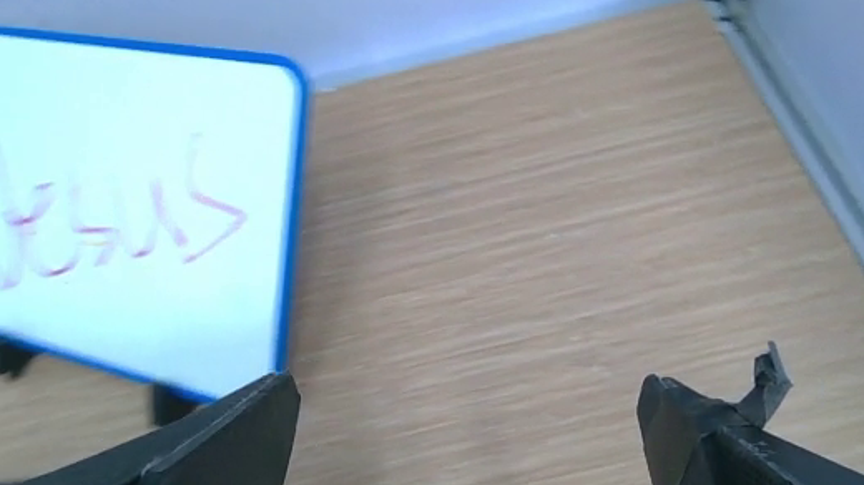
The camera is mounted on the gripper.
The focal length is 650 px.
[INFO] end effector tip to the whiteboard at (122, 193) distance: 34.6 cm
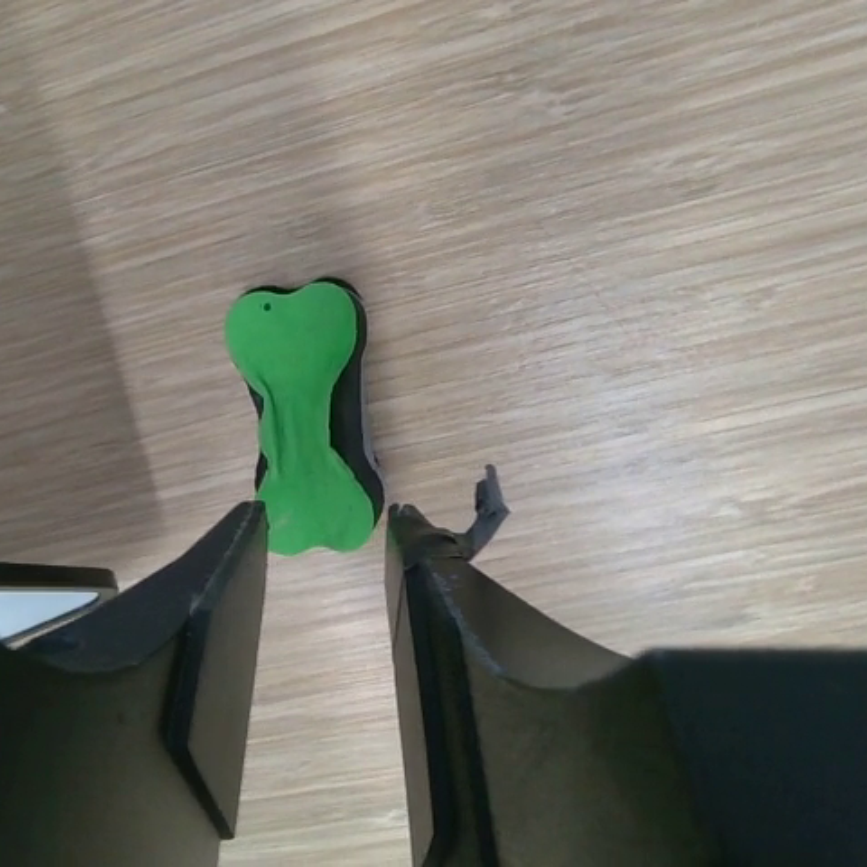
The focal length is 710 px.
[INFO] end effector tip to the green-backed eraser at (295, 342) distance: 5.5 cm
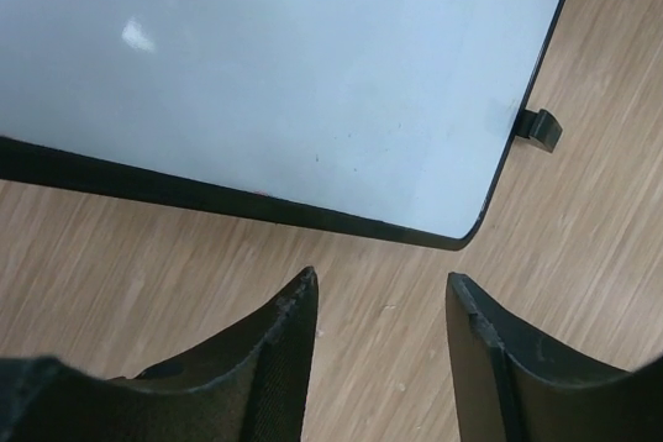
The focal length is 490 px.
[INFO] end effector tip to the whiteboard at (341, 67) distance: 6.5 cm
